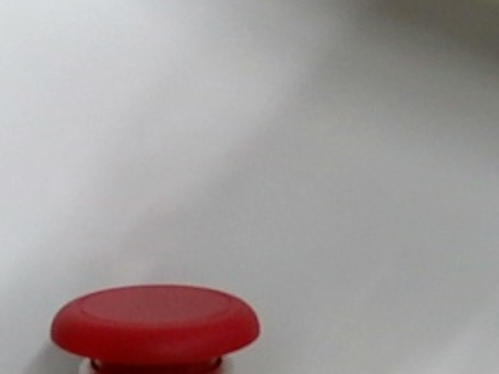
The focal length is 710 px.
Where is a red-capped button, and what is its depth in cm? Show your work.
Position in the image: (158, 336)
Edge pixels: (52, 336), (255, 336)
Size in the image = 255 − 52 = 203 px
Physical size ≈ 3.7 cm
Distance = focal length × physical size ÷ size in the image = 710 × 3.7 ÷ 203 = 12.9 cm
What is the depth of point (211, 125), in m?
0.165
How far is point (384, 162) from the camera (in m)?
0.173
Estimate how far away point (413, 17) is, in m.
0.167
